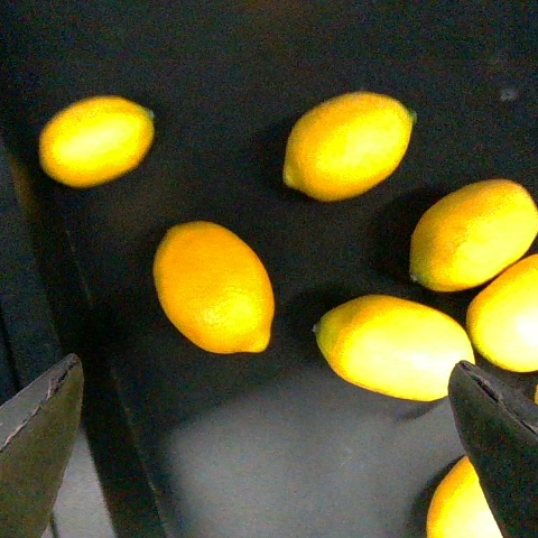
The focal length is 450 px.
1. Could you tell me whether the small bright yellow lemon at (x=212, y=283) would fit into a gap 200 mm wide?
Yes
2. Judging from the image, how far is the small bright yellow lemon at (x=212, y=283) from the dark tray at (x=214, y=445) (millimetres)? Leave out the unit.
96
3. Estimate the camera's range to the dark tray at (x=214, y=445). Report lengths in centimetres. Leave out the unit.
25.7
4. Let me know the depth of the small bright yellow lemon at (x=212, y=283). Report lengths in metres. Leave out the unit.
0.238
